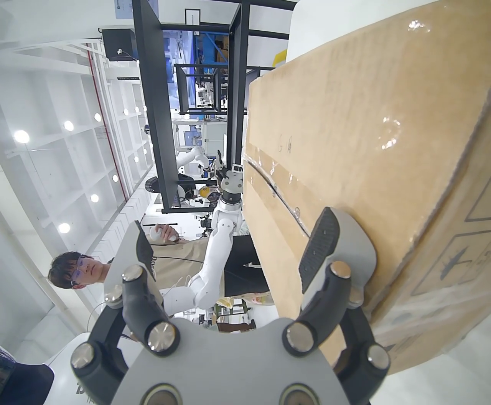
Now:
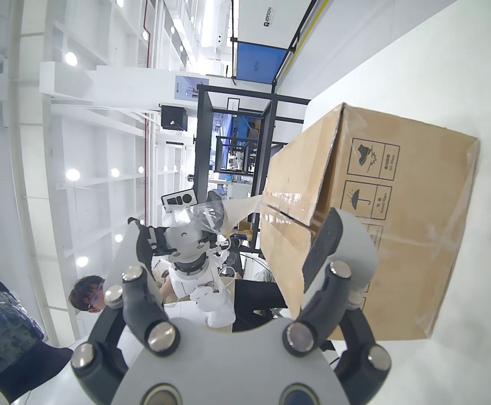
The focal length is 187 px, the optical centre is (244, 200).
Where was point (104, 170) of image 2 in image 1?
[55, 125]
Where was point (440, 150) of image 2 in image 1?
out of view
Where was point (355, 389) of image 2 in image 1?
on the gripper
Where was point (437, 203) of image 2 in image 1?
out of view
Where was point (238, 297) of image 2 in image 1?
hidden
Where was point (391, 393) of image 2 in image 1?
[400, 391]
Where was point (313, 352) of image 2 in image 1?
on the gripper
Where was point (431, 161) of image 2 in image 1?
out of view
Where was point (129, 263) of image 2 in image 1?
on the gripper
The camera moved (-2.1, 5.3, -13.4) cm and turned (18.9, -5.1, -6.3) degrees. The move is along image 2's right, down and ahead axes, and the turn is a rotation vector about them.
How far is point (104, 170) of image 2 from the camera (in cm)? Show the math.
Match in image 1: (55, 125)
Lens distortion: too large to triangulate
Depth by eye ≈ 404.9 cm
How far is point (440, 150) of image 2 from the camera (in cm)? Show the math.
Match in image 1: out of view, so can't triangulate
Depth by eye ≈ 17.6 cm
